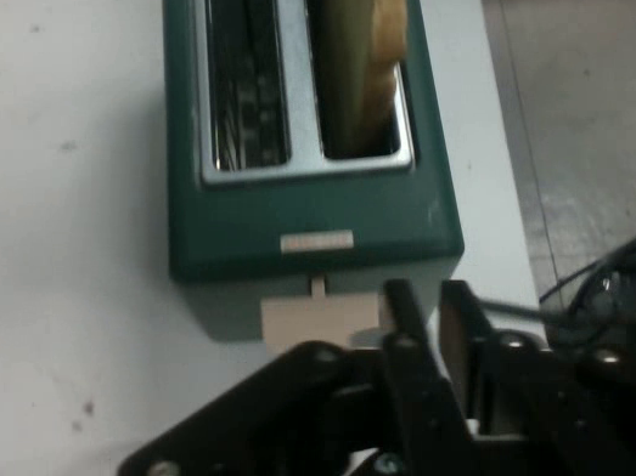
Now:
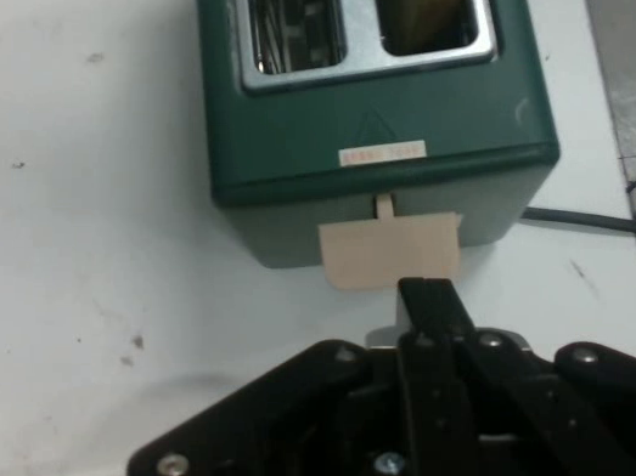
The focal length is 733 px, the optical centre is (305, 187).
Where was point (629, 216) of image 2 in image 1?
[538, 306]
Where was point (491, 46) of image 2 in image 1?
[410, 157]
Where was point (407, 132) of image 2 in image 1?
[339, 224]
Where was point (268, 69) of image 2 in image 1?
[224, 166]
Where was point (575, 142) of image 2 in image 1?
[490, 241]
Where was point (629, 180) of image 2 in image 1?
[557, 277]
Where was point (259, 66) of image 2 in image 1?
[217, 163]
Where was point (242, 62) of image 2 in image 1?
[202, 159]
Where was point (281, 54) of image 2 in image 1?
[237, 152]
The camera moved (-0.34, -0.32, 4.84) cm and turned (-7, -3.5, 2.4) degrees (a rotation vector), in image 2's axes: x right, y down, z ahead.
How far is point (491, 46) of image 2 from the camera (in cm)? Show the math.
In image 1: (410, 157)
Lens distortion: small
Without the rotation = (410, 157) rotated by (7, 3.5, -2.4) degrees = (455, 60)
Parallax in x = 455 - 491 = -36 px
Pixels from centre = 455 - 305 = 150 px
Depth = (focal length × move right - pixels from centre × move ahead) / parallax = (733 × (-0.34) - 150 × 4.84) / (-36) = (-249.22 - 726) / (-36) = -975.22 / (-36) = 27.1 cm
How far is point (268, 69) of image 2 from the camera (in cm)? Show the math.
In image 1: (224, 166)
Lens distortion: small
Without the rotation = (224, 166) rotated by (7, 3.5, -2.4) degrees = (266, 78)
Parallax in y = 78 - 69 = 9 px, too small to triangulate
Depth by eye ≈ 28.8 cm
